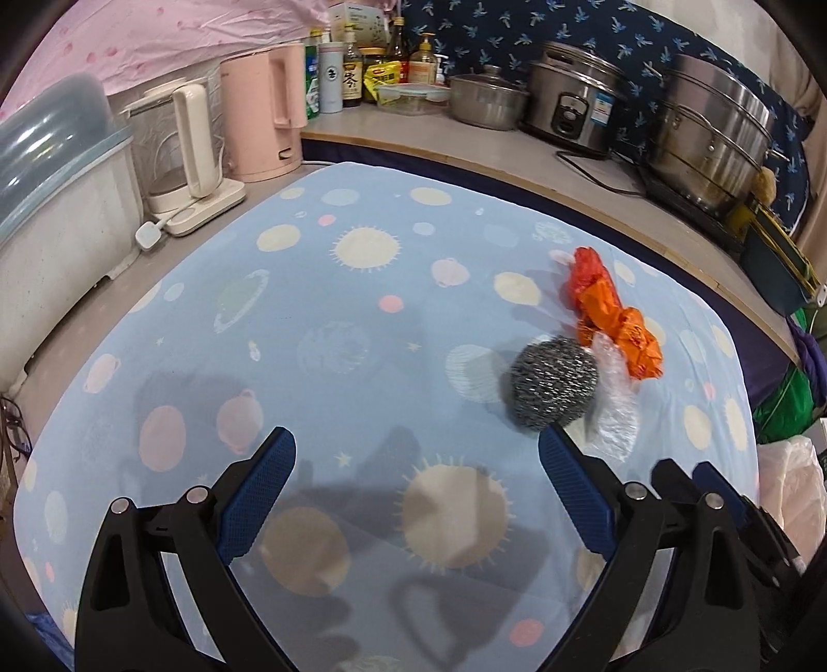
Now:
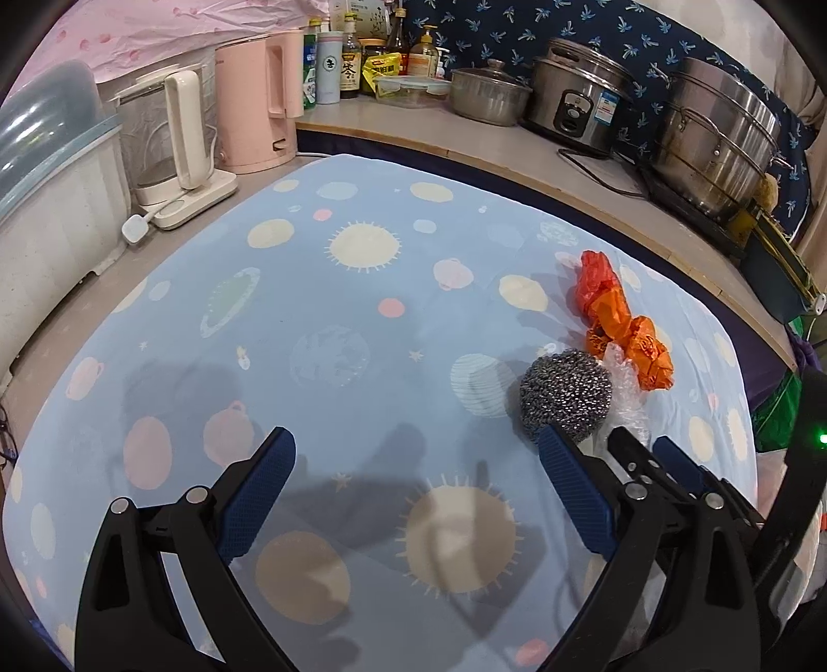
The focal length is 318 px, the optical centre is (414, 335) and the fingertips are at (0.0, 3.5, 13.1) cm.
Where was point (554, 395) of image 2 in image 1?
[541, 378]
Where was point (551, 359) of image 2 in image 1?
[539, 346]
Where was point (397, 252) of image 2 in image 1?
[398, 253]
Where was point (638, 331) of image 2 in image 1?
[626, 322]
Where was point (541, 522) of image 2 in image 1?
[533, 502]
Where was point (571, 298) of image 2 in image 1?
[564, 293]
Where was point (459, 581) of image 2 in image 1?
[453, 557]
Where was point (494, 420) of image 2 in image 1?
[487, 404]
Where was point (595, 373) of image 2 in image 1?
[580, 357]
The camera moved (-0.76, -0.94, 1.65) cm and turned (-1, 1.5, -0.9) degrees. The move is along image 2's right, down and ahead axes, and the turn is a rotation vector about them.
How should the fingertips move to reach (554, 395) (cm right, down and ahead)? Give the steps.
Match in image 1: (541, 378)
Lens distortion: too large to triangulate
Estimated depth ≈ 15.3 cm
Right of the camera ≈ 7.3 cm
Down from the camera ≈ 3.1 cm
From the fingertips = (right, down, depth) − fingertips = (7.3, 3.1, 15.3) − (0.0, 3.5, 13.1) = (7.3, -0.4, 2.2) cm
Between the fingers? no
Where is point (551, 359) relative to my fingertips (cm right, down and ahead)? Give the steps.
Match in image 1: (539, 346)
Lens distortion: too large to triangulate
Estimated depth ≈ 16.9 cm
Right of the camera ≈ 7.8 cm
Down from the camera ≈ 1.4 cm
From the fingertips = (right, down, depth) − fingertips = (7.8, 1.4, 16.9) − (0.0, 3.5, 13.1) = (7.8, -2.1, 3.8) cm
Between the fingers? no
